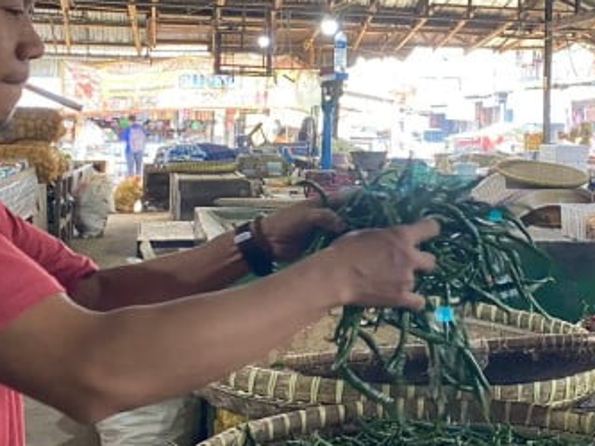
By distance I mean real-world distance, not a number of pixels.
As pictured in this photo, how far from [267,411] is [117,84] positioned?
689 inches

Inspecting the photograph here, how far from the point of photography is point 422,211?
5.06 feet

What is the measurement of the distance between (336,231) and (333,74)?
23.6 ft

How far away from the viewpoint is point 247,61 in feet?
62.5

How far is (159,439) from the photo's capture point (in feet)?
13.9

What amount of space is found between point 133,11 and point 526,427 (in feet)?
48.2

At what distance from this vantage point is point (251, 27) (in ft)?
56.1

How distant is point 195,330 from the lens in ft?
3.63

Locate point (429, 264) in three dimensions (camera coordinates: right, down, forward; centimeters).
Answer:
(19, 6, 130)

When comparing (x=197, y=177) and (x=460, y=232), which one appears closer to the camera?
(x=460, y=232)

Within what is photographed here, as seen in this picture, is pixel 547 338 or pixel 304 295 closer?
pixel 304 295

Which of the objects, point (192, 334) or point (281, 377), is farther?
point (281, 377)

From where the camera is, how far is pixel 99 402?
1081 mm

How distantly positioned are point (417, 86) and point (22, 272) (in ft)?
83.8

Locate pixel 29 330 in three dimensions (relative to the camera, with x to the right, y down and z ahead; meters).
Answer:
(-0.30, 0.12, 1.05)

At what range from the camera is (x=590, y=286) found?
4438mm

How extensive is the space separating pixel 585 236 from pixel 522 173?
1907mm

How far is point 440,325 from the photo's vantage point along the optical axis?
5.15ft

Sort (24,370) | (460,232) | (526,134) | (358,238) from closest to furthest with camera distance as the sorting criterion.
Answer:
(24,370)
(358,238)
(460,232)
(526,134)

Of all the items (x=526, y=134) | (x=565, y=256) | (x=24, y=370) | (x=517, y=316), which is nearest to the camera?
(x=24, y=370)

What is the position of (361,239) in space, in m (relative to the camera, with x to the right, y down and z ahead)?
(0.09, 0.02, 1.26)

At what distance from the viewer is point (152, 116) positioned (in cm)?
2068

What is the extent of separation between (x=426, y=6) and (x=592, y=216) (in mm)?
10896
